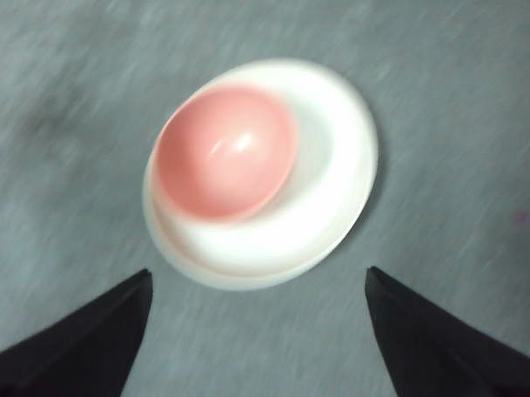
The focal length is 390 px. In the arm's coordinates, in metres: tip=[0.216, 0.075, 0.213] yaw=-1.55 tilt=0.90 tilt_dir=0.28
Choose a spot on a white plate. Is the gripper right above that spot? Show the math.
White plate: pixel (264, 251)
Where the gripper would land: (341, 347)
Offset right in the image ≈ -0.055 m
Offset up in the image ≈ 0.075 m
Image right, in the arm's axes = (cos(yaw), sin(yaw)) = (cos(-1.55), sin(-1.55)) = (0.021, -1.000)
Image up, in the arm's axes = (-sin(yaw), cos(yaw)) = (1.000, 0.021)
Move = offset right × image right + offset up × image up = -0.055 × (0.021, -1.000) + 0.075 × (1.000, 0.021) = (0.074, 0.057) m
Target = tip + move = (0.216, 0.075) + (0.074, 0.057) = (0.290, 0.132) m
Length of the move = √(0.074² + 0.057²) = 0.093 m
Lined up (within 0.02 m)? 0.093 ≥ 0.02, so no
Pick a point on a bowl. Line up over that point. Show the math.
Bowl: pixel (227, 146)
Where the gripper would land: (341, 347)
Offset right in the image ≈ -0.090 m
Offset up in the image ≈ 0.182 m
Image right, in the arm's axes = (cos(yaw), sin(yaw)) = (cos(-1.55), sin(-1.55)) = (0.021, -1.000)
Image up, in the arm's axes = (-sin(yaw), cos(yaw)) = (1.000, 0.021)
Move = offset right × image right + offset up × image up = -0.090 × (0.021, -1.000) + 0.182 × (1.000, 0.021) = (0.180, 0.094) m
Target = tip + move = (0.216, 0.075) + (0.180, 0.094) = (0.396, 0.169) m
Length of the move = √(0.180² + 0.094²) = 0.203 m
Lined up already (within 0.02 m)? 0.203 ≥ 0.02, so no
